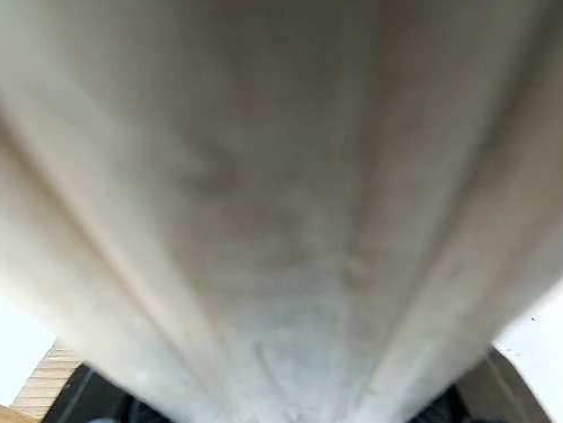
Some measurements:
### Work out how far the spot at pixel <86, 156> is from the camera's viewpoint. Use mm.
48

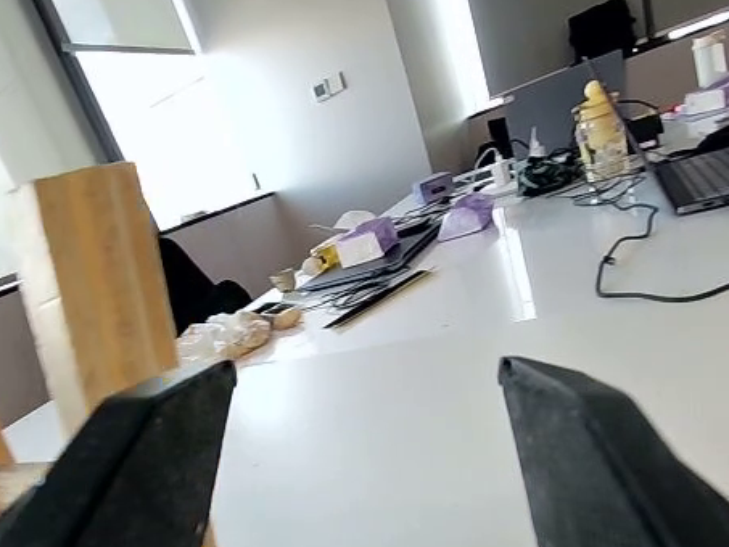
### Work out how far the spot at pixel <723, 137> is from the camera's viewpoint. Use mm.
882

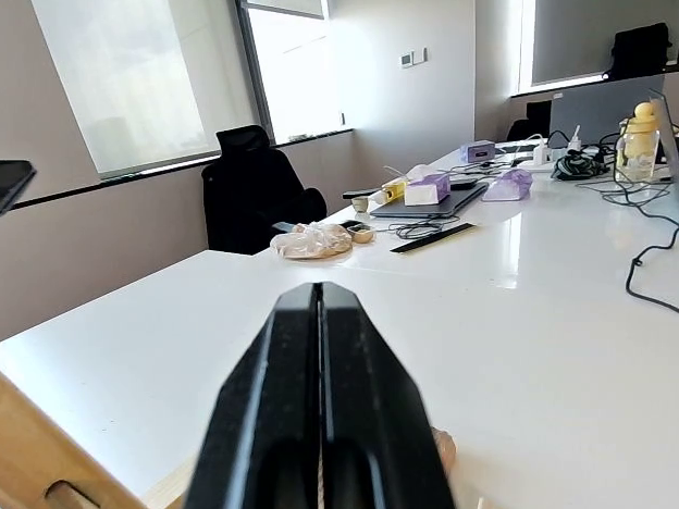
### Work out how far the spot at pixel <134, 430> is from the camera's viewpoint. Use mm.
351

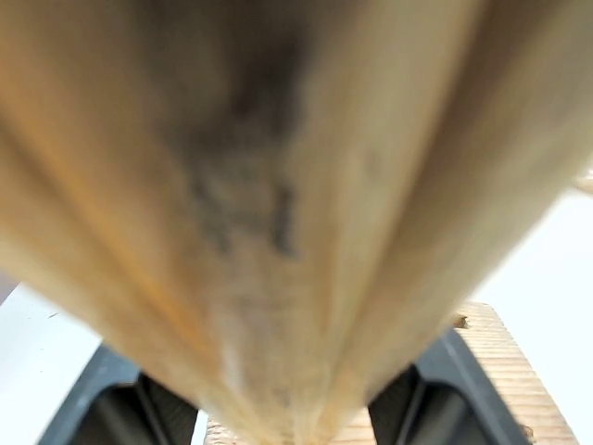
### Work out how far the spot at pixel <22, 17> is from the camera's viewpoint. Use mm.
39

